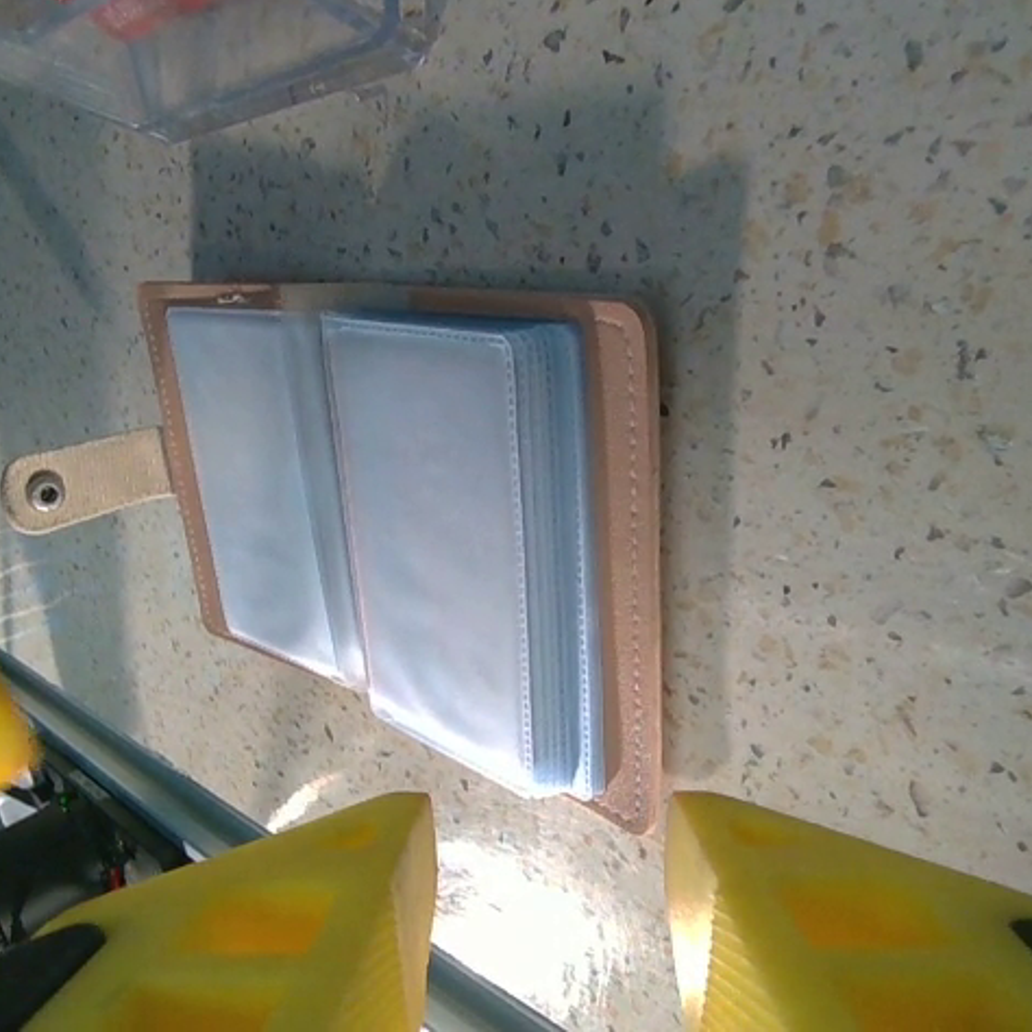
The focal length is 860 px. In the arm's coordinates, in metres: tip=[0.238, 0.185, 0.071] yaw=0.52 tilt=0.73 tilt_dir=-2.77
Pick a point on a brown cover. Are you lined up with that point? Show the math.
Brown cover: at (623, 366)
Going straight down, the gripper lands at: (806, 625)
Offset right in the image ≈ -0.032 m
Offset up in the image ≈ 0.039 m
Image right, in the arm's axes = (cos(yaw), sin(yaw)) = (cos(0.52), sin(0.52)) = (0.868, 0.497)
Image up, in the arm's axes = (-sin(yaw), cos(yaw)) = (-0.497, 0.868)
Move = offset right * image right + offset up * image up = -0.032 * (0.868, 0.497) + 0.039 * (-0.497, 0.868) = (-0.047, 0.018) m
New position = tip + move = (0.238, 0.185) + (-0.047, 0.018) = (0.191, 0.203) m
Distance to move = sqrt((-0.047)^2 + 0.018^2) = 0.050 m
Lined up (within 0.02 m)? 0.050 >= 0.02, so no
